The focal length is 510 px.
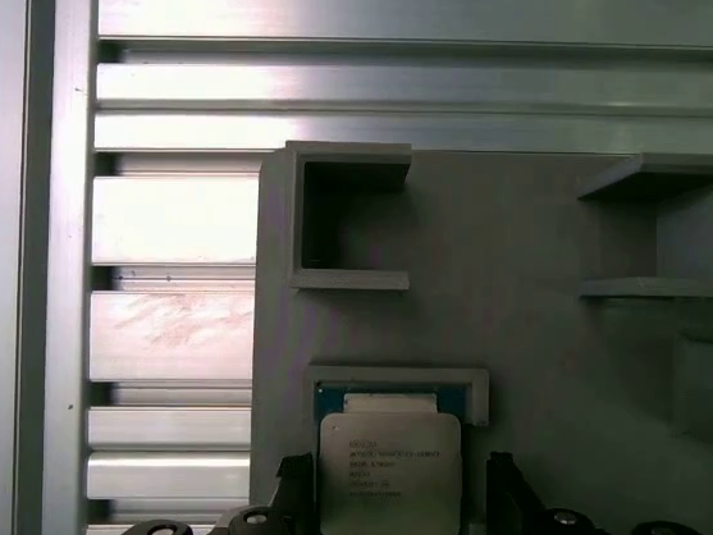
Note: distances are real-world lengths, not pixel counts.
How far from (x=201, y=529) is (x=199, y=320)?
7.1 centimetres

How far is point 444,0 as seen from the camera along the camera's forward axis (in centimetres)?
18.0

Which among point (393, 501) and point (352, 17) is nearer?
point (393, 501)

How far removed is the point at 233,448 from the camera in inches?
6.85

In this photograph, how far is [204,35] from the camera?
7.09 inches

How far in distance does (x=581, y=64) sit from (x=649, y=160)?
0.064 meters

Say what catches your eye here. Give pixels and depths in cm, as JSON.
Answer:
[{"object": "grey fixture plate", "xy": [538, 367], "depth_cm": 16.8}, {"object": "cpu", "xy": [388, 479], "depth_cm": 15.1}]

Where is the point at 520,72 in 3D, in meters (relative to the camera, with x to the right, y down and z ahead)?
(0.058, -0.070, 0.180)

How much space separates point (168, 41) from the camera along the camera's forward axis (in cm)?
18.0

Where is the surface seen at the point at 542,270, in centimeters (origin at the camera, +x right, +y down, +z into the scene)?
(6.2, 0.1, 17.0)

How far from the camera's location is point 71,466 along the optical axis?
0.174 m

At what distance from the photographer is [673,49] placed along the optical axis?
179 millimetres

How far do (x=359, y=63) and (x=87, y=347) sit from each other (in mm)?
138

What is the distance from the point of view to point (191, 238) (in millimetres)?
178

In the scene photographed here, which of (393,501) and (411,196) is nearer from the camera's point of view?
(393,501)

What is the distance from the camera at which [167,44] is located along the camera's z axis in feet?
0.595

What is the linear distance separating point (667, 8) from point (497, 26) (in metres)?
0.063
